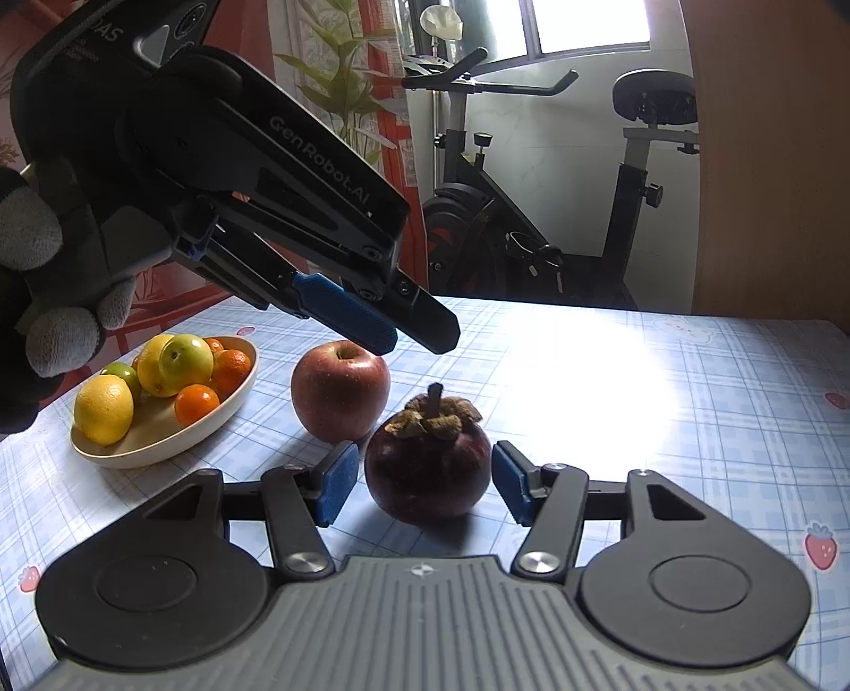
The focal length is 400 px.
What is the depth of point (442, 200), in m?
1.183
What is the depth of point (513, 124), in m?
1.179
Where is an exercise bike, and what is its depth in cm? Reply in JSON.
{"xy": [485, 248], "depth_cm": 111.9}
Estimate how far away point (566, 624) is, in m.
0.042
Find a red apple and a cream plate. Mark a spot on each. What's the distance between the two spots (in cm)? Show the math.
Red apple: pixel (340, 385), depth ≈ 22.0 cm
Cream plate: pixel (152, 447), depth ≈ 21.2 cm
Offset across the image ≈ 13.9 cm
Depth offset = 22.0 - 21.2 = 0.8 cm
Straight-line distance = √(offset across the image² + depth offset²) = √(13.9² + 0.8²) = 13.9 cm
